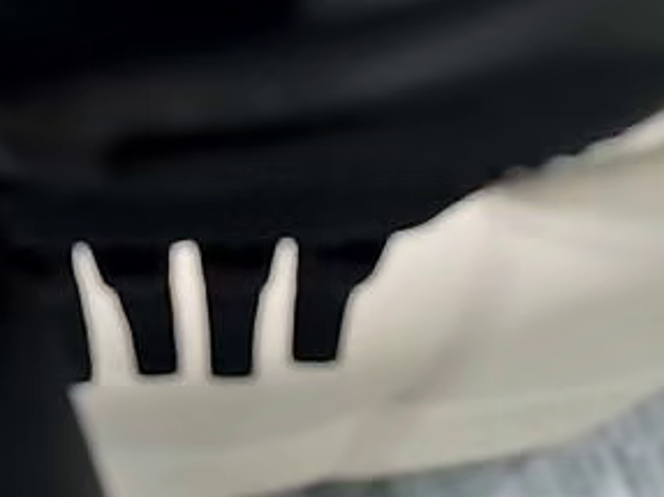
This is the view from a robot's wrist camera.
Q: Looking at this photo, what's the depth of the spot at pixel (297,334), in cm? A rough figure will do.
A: About 13 centimetres
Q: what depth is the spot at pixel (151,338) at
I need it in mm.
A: About 116 millimetres
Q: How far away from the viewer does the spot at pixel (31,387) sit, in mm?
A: About 76 millimetres
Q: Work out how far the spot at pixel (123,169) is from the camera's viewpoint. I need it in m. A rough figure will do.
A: About 0.06 metres
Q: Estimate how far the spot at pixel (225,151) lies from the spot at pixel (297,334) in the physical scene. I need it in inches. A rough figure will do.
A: About 3 inches
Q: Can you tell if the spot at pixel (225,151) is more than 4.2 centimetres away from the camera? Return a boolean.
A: True
